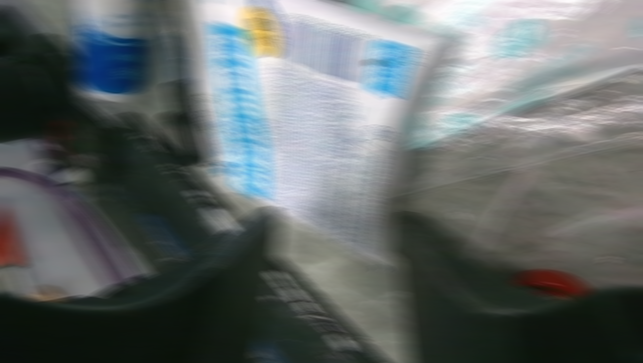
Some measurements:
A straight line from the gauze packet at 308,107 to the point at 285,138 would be 2 centimeters long.
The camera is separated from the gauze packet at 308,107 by 14 centimeters.
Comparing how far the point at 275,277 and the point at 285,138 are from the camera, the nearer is the point at 285,138.
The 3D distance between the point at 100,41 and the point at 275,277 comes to 15 centimeters.
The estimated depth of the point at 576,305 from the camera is 3 centimeters.
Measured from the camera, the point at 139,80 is 25 centimeters away.
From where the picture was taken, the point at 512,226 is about 12 centimeters away.
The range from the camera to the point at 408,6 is 12 centimeters.
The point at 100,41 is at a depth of 21 centimeters.
